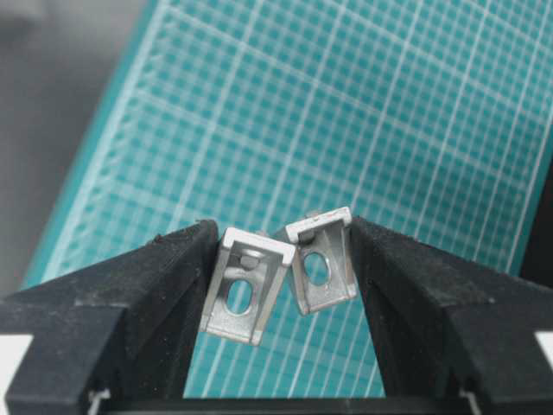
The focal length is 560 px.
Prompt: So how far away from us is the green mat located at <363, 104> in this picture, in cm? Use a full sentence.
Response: The estimated depth of the green mat located at <363, 104> from the camera is 33.7 centimeters.

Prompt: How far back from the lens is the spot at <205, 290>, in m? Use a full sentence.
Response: The depth of the spot at <205, 290> is 0.143 meters.

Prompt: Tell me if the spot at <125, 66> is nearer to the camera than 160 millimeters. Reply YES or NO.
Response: NO

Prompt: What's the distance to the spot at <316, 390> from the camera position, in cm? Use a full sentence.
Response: Seen from the camera, the spot at <316, 390> lies at a depth of 33.1 centimeters.

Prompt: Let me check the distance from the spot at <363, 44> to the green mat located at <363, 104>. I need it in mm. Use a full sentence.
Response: The segment joining the spot at <363, 44> and the green mat located at <363, 104> has a length of 35 millimeters.

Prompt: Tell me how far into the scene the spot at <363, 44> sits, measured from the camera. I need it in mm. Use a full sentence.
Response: Seen from the camera, the spot at <363, 44> lies at a depth of 335 millimeters.

